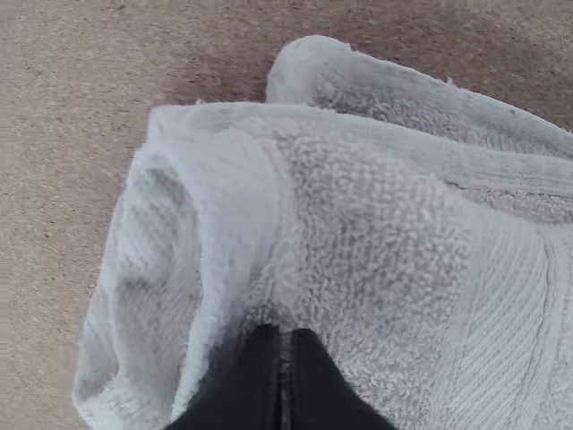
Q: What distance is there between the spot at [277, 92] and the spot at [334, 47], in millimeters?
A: About 19 mm apart.
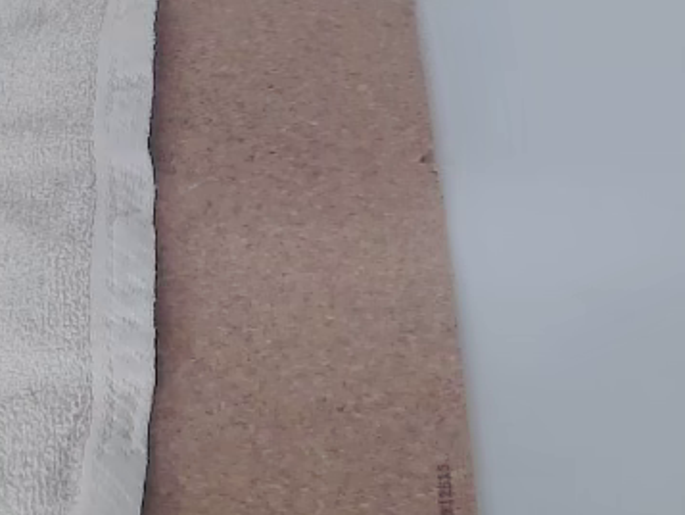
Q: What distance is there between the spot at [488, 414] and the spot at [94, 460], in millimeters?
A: About 105 mm apart.
